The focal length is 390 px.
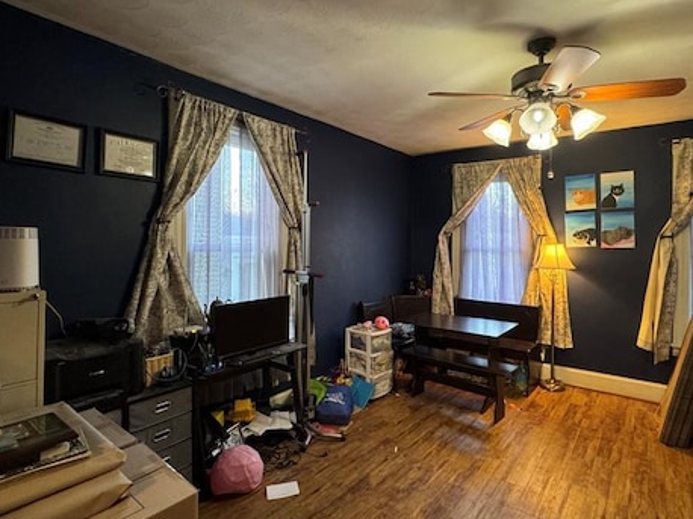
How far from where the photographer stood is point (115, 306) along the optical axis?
2472 millimetres

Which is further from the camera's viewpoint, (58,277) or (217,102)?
(217,102)

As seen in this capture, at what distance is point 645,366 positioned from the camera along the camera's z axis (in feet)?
11.9

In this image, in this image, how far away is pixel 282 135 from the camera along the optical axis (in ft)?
10.7

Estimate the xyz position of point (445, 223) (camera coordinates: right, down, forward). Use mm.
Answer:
(1242, -457, 4780)

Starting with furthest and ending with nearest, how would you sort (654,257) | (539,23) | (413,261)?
(413,261), (654,257), (539,23)

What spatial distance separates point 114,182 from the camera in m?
2.44

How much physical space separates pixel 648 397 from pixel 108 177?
475 cm

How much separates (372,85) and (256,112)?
975 mm

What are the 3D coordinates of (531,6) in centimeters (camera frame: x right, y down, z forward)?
(88, -120, 176)

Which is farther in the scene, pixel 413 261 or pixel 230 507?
pixel 413 261

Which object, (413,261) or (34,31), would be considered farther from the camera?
(413,261)

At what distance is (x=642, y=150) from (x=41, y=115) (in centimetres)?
465

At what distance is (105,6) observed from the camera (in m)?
1.98

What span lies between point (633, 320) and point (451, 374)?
6.06 feet

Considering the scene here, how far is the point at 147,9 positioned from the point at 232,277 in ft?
5.79

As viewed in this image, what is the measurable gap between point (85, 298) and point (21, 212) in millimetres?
542

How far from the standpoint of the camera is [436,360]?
3.61 metres

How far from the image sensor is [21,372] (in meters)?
1.34

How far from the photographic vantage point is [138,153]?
2519mm

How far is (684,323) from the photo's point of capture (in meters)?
3.42

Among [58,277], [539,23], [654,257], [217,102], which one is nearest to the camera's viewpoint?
[539,23]

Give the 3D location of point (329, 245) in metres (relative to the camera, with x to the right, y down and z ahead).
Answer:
(-0.15, -0.14, 3.87)
